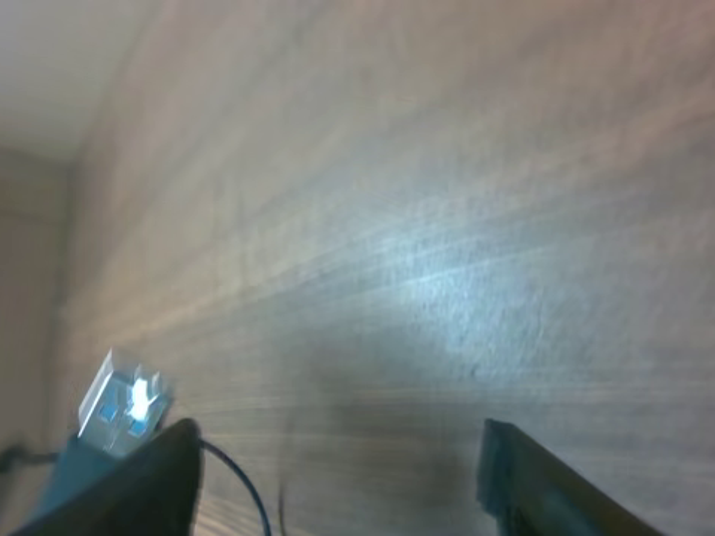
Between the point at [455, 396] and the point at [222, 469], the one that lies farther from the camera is the point at [222, 469].
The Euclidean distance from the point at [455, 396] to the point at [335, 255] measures 97 mm.
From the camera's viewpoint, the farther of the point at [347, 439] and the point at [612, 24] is the point at [347, 439].
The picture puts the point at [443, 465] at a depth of 180 mm.
